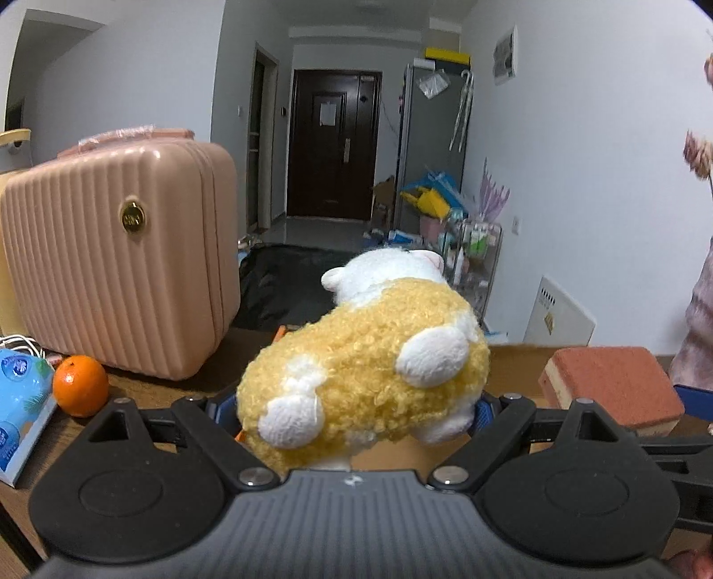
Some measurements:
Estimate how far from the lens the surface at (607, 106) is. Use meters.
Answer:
about 0.730 m
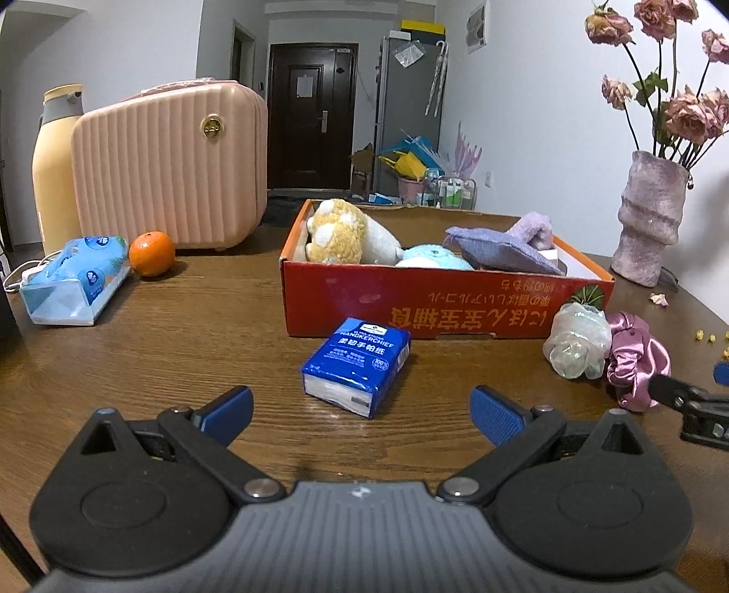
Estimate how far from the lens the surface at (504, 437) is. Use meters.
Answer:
about 0.105 m
